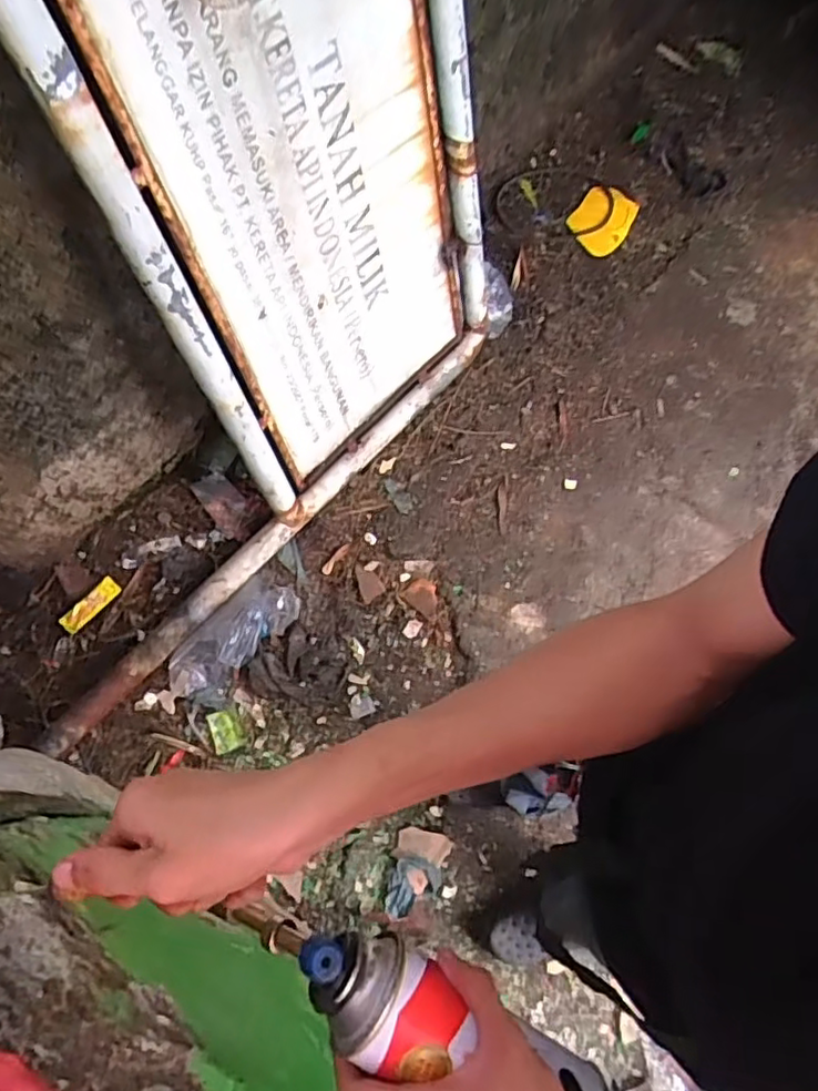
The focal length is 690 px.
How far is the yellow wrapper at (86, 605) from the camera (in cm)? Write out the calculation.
Opposite edges: (63, 630), (116, 582)
Actual span ≈ 13.9 cm
Span in pixels = sqrt((116 - 63)^2 + (630 - 582)^2) = 72 px
Depth = focal length * actual span / span in pixels = 690 * 13.9 / 72 = 133.2 cm
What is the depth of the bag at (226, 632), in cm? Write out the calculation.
Opposite edges: (273, 576), (173, 697)
Actual span ≈ 31.3 cm
Span in pixels = sqrt((273 - 173)^2 + (697 - 576)^2) = 157 px
Depth = focal length * actual span / span in pixels = 690 * 31.3 / 157 = 137.6 cm
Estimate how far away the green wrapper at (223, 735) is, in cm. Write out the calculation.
Opposite edges: (219, 710), (233, 752)
Actual span ≈ 8.7 cm
Span in pixels = sqrt((233 - 219)^2 + (752 - 710)^2) = 44 px
Depth = focal length * actual span / span in pixels = 690 * 8.7 / 44 = 136.4 cm
